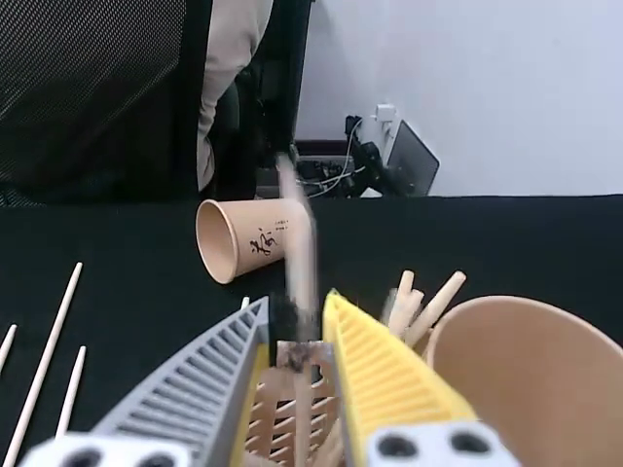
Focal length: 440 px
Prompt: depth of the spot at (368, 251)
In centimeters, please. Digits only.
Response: 44.8

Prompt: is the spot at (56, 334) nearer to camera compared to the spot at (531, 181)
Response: yep

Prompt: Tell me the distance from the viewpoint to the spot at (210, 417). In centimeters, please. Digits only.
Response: 8.4

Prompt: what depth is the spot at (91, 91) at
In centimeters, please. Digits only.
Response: 53.3

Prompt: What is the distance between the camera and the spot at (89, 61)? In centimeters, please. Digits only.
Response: 50.0

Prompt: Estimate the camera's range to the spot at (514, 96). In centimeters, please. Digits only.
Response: 87.4

